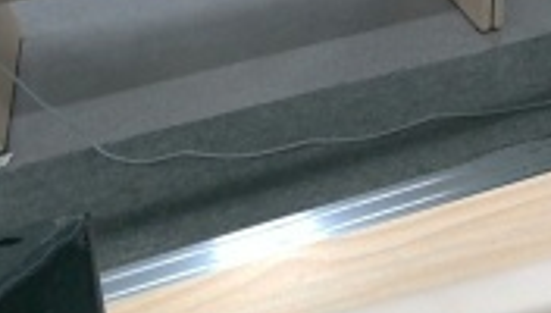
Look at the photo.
How far is pixel 427,54 to pixel 408,123? (Unit: m) Just the number.
Answer: 0.27
Okay, pixel 136,295 versus pixel 408,123: which one's closer to the camera?
Answer: pixel 136,295
Is pixel 455,95 or pixel 396,29 the nearer one?
Answer: pixel 455,95
Is it pixel 493,35 or pixel 464,154 that's closer to the camera?
Answer: pixel 464,154
Is pixel 427,54 less than 1.1m out from the lens? Yes or no?
Answer: no
